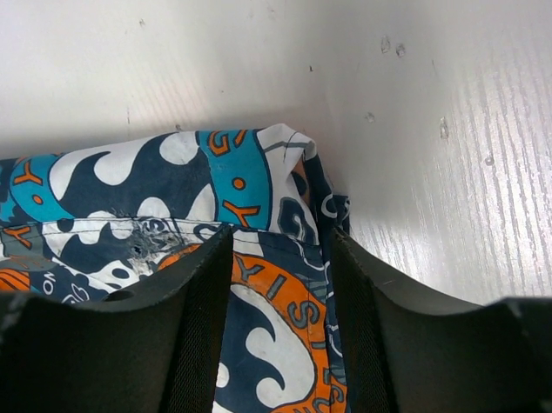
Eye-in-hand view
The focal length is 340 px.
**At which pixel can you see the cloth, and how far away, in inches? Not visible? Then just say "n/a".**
[259, 171], 6 inches

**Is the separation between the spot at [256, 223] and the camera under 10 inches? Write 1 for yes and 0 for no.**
1

